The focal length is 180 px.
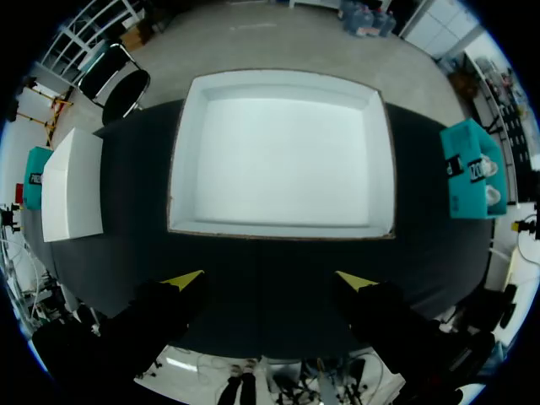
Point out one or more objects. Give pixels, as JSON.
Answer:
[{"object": "white lid", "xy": [72, 190]}, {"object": "white box", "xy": [283, 229]}]

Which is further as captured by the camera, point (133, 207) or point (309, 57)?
point (309, 57)

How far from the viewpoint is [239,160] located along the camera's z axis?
0.348 metres

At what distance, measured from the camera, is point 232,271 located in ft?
1.143

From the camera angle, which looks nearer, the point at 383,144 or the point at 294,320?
the point at 383,144

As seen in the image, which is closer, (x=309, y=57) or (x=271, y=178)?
(x=271, y=178)

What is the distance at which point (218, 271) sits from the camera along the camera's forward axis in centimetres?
34.8

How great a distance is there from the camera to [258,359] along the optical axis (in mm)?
350

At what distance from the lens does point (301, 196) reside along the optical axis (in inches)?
13.66

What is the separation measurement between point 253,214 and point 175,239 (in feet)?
0.612

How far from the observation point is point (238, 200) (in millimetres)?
347

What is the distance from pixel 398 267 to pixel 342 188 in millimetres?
258

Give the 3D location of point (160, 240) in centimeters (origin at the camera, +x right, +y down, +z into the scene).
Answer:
(-25.5, 7.5, 34.9)

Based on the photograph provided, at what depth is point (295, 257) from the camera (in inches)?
13.72

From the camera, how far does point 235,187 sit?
0.347 m

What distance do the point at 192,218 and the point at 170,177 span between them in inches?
4.48

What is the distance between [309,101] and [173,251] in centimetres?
45.7

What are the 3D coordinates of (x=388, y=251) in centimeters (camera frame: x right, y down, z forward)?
(27.7, 10.3, 34.8)
